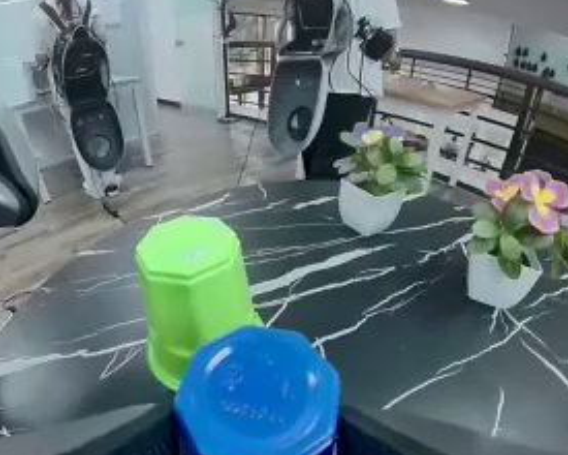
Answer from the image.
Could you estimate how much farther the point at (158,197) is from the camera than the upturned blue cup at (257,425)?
Approx. 78.9 inches.

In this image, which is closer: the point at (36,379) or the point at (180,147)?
The point at (36,379).

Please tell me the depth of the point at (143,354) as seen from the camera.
Approx. 10.0 inches.

